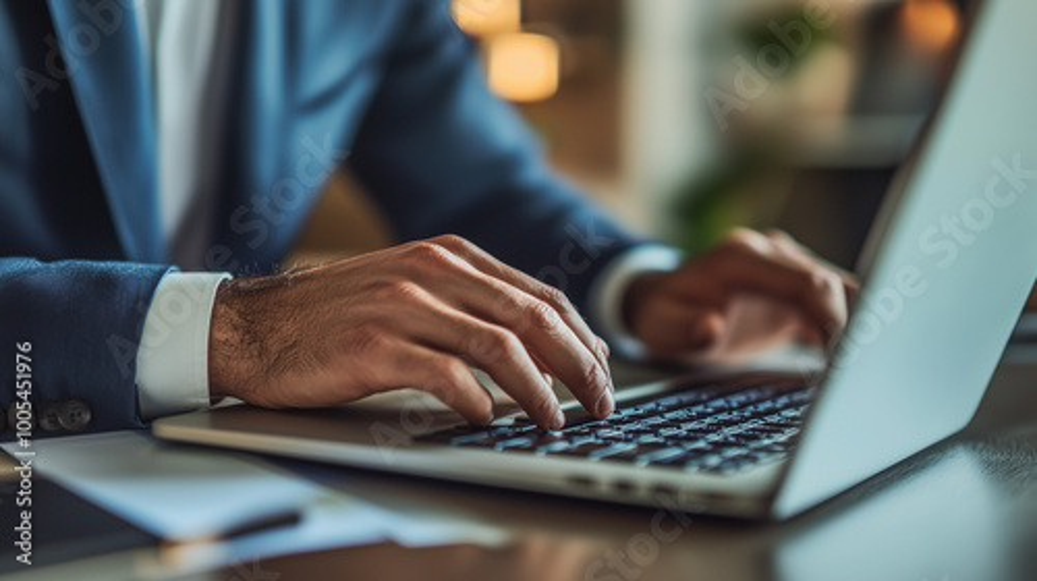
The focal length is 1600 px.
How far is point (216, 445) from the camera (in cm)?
64.9
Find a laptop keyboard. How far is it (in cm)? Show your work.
Position in the image: (662, 428)
Edges: (417, 440), (799, 420)
Size in pixels = √((799 − 417)² + (440 − 420)²) = 383 px
Physical size ≈ 15.1 cm
Depth = focal length × physical size ÷ size in pixels = 1600 × 15.1 ÷ 383 = 63.1 cm
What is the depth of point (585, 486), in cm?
56.3
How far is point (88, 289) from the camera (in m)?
0.711
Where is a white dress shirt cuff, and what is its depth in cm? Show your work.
Position in the image: (177, 345)
Edges: (162, 416), (191, 272)
Size in pixels = √((191 − 162)² + (416 − 272)²) = 147 px
Physical size ≈ 6.5 cm
Depth = focal length × physical size ÷ size in pixels = 1600 × 6.5 ÷ 147 = 70.7 cm
